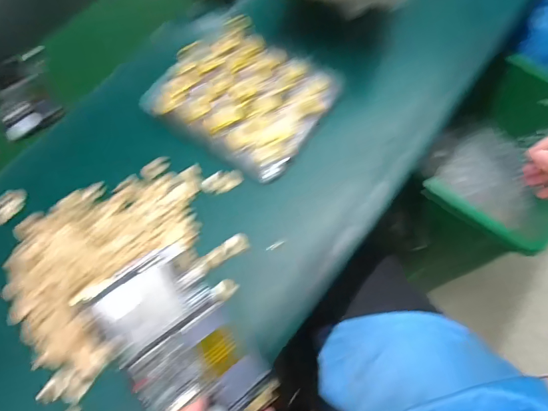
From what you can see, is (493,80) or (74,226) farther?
(493,80)

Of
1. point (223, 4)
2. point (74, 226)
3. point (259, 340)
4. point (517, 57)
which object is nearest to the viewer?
point (259, 340)

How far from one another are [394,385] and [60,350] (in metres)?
0.351

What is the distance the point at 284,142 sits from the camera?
1.312ft

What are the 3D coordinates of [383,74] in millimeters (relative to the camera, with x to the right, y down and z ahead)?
(157, -186, 523)

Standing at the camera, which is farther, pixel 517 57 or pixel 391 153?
pixel 517 57

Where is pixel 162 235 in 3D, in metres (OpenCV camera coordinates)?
(-0.111, 0.030, 0.384)

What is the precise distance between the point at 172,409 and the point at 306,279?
0.573ft

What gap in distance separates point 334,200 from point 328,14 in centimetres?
26.5

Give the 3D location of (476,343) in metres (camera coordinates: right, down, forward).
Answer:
(0.261, 0.178, 0.453)

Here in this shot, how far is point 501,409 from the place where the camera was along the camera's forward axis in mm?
360

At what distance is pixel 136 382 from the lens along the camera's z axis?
0.740 ft

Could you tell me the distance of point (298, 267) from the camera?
1.217 ft

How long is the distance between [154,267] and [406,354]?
0.342 m

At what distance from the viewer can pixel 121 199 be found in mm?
403

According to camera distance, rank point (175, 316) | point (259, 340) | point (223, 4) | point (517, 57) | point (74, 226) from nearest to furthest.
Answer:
point (175, 316)
point (259, 340)
point (74, 226)
point (223, 4)
point (517, 57)

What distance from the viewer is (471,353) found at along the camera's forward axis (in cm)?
43.4

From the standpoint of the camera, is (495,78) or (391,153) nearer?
(391,153)

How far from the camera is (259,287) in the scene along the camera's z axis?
0.359 metres

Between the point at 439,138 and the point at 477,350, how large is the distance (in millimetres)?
364

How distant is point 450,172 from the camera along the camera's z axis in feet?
2.124

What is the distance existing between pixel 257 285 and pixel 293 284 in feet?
0.115

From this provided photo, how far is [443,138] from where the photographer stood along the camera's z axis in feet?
2.117
